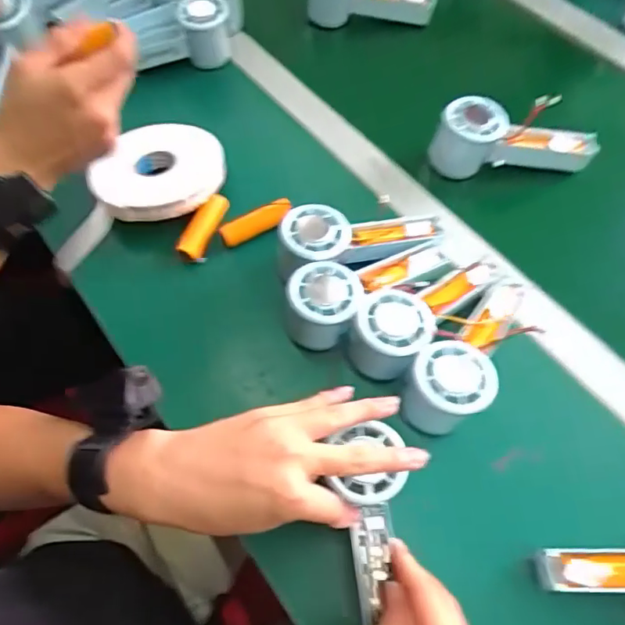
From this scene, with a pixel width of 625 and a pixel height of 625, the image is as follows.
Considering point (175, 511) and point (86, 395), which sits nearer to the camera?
point (175, 511)

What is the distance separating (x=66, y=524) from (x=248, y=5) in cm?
145.4

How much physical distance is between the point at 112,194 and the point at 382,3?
417mm

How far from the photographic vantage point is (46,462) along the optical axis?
1.222 feet

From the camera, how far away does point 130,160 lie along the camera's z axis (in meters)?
0.520

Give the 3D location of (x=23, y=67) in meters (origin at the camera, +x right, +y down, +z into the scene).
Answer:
(-0.188, -0.160, 0.325)

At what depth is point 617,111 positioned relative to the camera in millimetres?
1032

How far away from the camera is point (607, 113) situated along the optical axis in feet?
3.420

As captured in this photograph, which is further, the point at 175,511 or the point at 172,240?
the point at 172,240

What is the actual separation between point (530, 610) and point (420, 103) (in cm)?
100.4

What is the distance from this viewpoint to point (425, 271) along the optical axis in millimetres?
469

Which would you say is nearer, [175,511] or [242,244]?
[175,511]

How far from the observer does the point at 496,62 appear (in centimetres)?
101.5

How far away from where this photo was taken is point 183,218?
50.3cm

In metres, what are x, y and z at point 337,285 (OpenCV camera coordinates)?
(0.019, -0.021, 0.426)

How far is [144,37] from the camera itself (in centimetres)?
59.2

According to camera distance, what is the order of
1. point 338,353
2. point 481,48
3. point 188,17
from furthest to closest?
point 481,48 → point 188,17 → point 338,353

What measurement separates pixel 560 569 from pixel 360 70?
994mm

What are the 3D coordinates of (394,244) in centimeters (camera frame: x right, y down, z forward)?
(7.3, -6.1, 47.8)

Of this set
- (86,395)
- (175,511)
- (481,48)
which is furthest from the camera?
(481,48)

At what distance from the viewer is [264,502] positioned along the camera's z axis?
0.300 meters

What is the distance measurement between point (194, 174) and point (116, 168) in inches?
3.37

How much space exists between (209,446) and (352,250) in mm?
223
